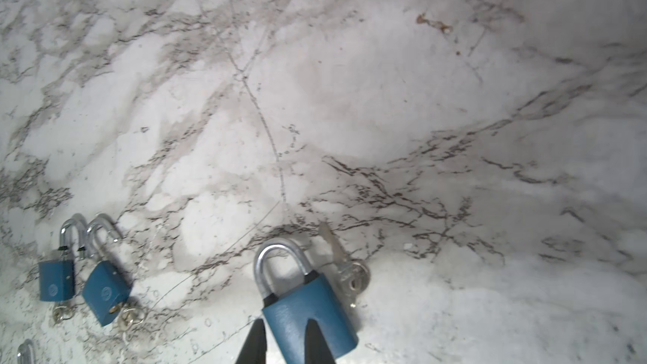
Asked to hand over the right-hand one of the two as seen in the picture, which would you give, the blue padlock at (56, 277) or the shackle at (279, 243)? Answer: The shackle.
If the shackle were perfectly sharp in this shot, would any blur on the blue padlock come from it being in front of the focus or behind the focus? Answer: Behind the focus.
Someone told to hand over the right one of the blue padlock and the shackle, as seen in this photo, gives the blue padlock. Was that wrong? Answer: Yes.
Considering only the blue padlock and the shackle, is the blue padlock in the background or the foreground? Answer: The background.
